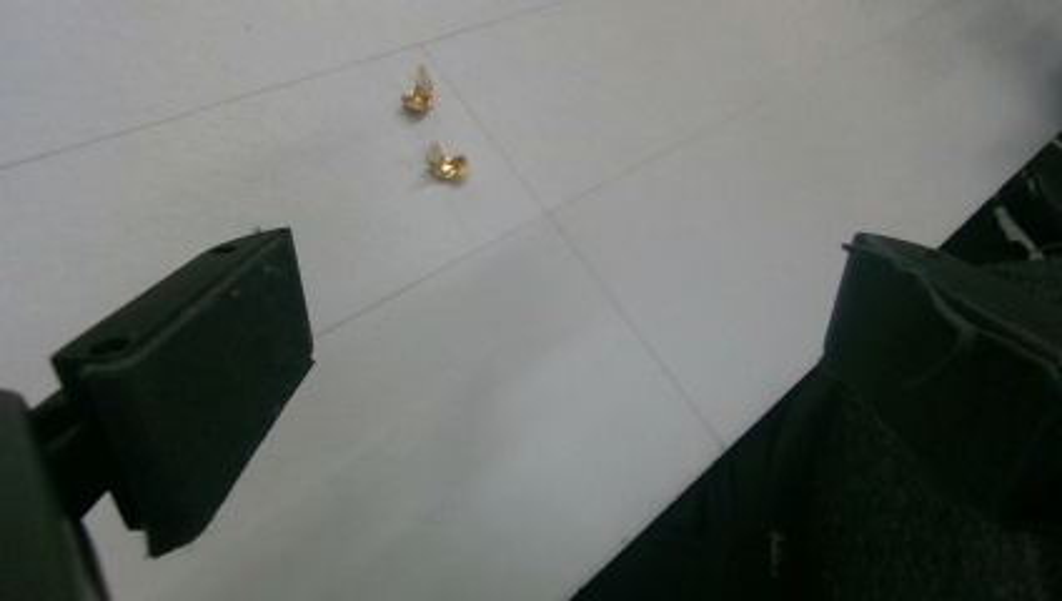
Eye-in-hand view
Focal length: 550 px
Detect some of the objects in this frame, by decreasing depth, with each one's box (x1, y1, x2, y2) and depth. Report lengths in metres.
small gold metal propeller: [401, 65, 433, 113]; 0.210 m
small gold metal propeller: [426, 143, 468, 180]; 0.200 m

